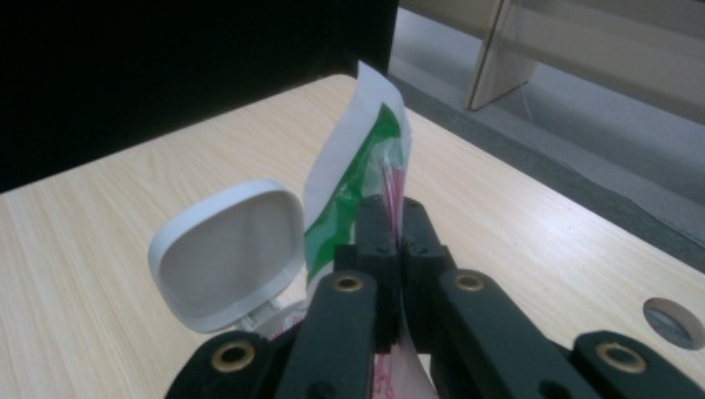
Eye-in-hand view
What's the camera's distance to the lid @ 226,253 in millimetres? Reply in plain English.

The camera is separated from the lid @ 226,253 by 172 mm.

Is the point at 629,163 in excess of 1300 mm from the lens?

yes

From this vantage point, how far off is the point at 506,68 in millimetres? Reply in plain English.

From the lens, the point at 506,68 is about 1825 mm away.

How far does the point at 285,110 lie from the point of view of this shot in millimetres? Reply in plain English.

The picture puts the point at 285,110 at a depth of 544 mm.

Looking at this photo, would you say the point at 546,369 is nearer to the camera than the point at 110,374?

yes

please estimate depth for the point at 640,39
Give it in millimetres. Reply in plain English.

The distance between the lens and the point at 640,39 is 1266 mm.

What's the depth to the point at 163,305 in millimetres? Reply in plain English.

From where the picture was taken, the point at 163,305 is about 313 mm away.

